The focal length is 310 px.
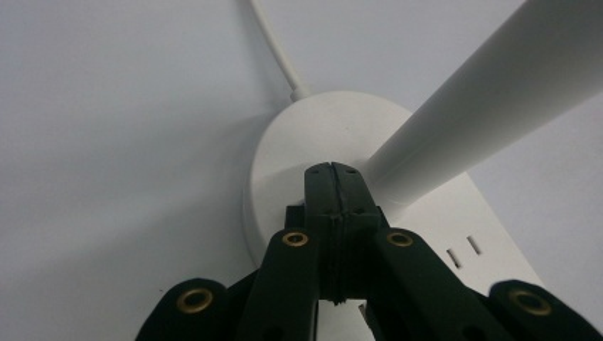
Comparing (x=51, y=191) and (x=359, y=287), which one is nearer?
(x=359, y=287)

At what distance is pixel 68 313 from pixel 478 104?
0.142m

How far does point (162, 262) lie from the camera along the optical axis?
12.1 cm

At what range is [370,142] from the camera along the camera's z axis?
5.20 inches

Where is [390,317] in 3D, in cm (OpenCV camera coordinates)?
(1.9, 3.1, 6.6)

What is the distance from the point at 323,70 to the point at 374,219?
13.3 centimetres

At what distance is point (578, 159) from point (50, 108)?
319 millimetres

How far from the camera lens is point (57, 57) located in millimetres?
145

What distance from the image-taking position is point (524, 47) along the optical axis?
5.6 centimetres

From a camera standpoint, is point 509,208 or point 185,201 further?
point 509,208

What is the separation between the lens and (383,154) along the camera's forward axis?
8.6 centimetres

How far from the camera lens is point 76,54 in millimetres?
148

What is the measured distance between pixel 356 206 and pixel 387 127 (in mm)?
71

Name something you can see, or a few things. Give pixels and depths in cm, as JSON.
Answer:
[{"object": "stem", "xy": [470, 107], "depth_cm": 6.8}]

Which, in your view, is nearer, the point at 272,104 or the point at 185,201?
the point at 185,201

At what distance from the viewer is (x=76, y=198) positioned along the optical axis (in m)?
0.123

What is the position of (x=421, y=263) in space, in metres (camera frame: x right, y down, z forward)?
(0.025, 0.019, 0.063)

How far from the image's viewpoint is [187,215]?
13.1cm
